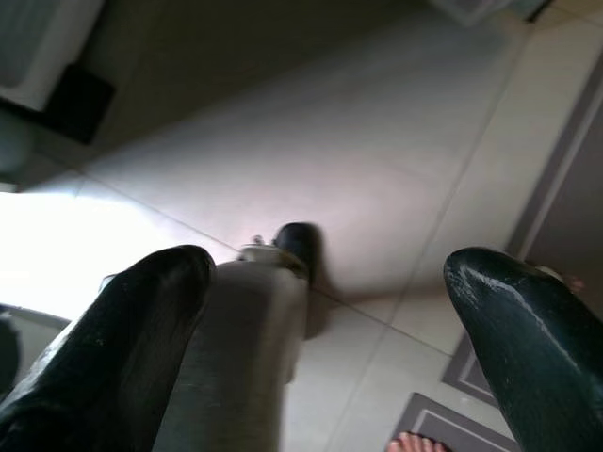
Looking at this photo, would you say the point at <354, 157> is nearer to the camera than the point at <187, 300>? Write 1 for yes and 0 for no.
0

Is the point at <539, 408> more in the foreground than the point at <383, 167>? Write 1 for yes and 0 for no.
1

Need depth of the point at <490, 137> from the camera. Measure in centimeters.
60.5

